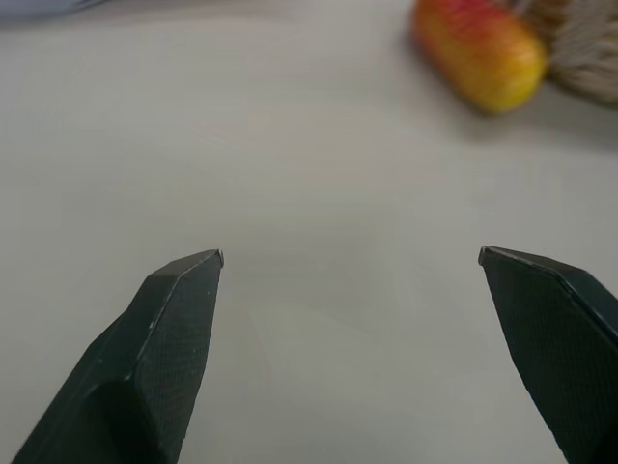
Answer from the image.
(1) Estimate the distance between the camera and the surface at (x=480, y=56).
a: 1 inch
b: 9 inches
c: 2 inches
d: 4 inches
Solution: b
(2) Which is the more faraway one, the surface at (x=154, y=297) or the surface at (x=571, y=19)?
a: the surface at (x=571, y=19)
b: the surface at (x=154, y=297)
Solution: a
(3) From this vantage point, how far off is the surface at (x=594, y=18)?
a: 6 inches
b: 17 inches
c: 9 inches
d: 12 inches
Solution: c
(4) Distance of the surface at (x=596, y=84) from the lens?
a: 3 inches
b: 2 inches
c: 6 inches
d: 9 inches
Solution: d
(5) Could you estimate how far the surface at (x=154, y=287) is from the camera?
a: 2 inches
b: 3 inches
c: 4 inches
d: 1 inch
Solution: b
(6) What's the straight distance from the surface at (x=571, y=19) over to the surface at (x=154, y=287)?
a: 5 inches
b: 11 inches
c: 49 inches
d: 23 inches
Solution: b
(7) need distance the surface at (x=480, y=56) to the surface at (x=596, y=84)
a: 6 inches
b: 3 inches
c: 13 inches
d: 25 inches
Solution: b
